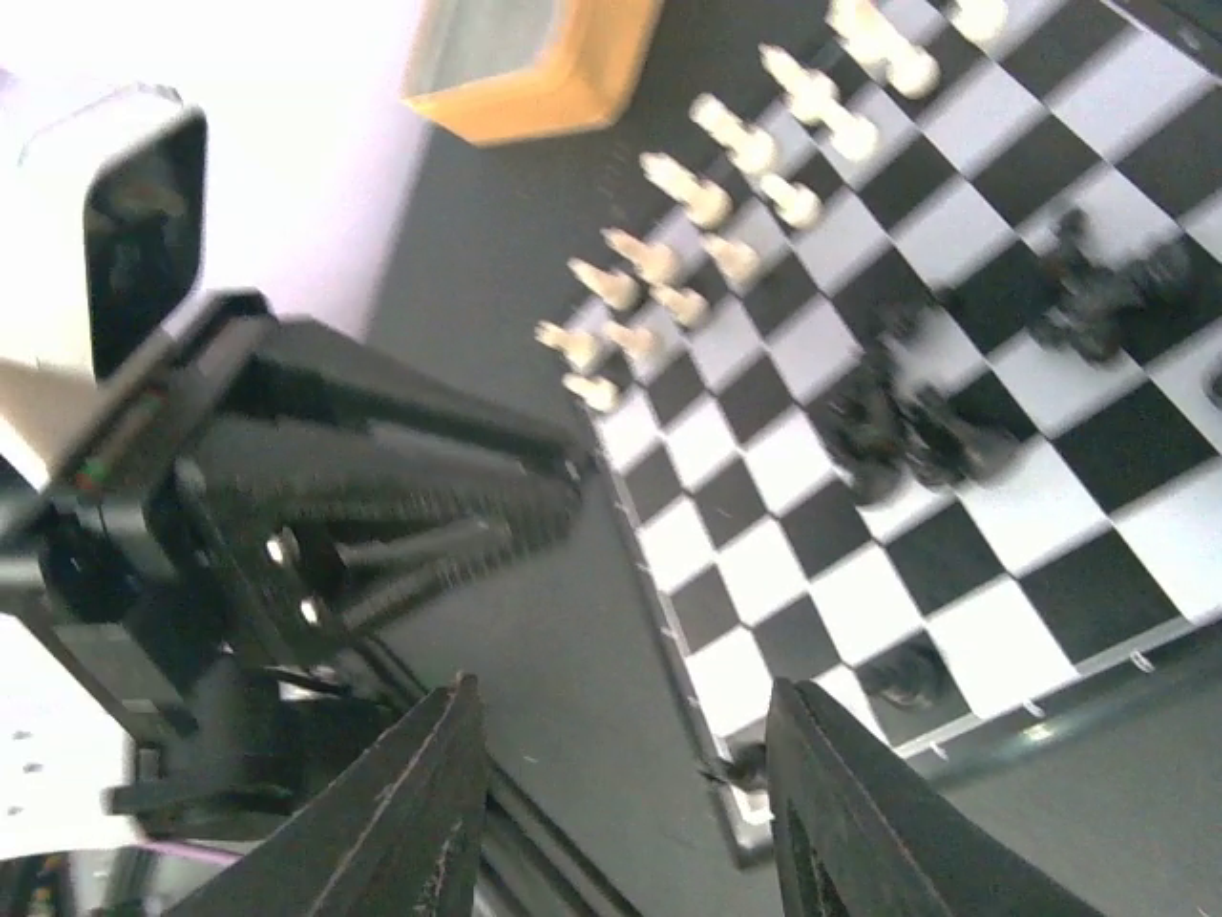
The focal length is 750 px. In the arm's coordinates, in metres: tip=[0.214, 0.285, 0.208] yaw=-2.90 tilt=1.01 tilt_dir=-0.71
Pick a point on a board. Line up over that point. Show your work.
Board: pixel (1045, 577)
Spot straight below the gripper: (1042, 706)
Error right in the picture ≈ 0.007 m
Error up in the picture ≈ 0.036 m
Picture right, in the arm's axes = (cos(yaw), sin(yaw)) = (cos(-2.90), sin(-2.90)) = (-0.971, -0.239)
Picture up, in the arm's axes = (-sin(yaw), cos(yaw)) = (0.239, -0.971)
Move = error right × picture right + error up × picture up = 0.007 × (-0.971, -0.239) + 0.036 × (0.239, -0.971) = (0.002, -0.037) m
Goal = tip + move = (0.214, 0.285) + (0.002, -0.037) = (0.216, 0.248) m
Length of the move = √(0.002² + (-0.037)²) = 0.037 m
Lined up already (within 0.02 m)? 0.037 ≥ 0.02, so no
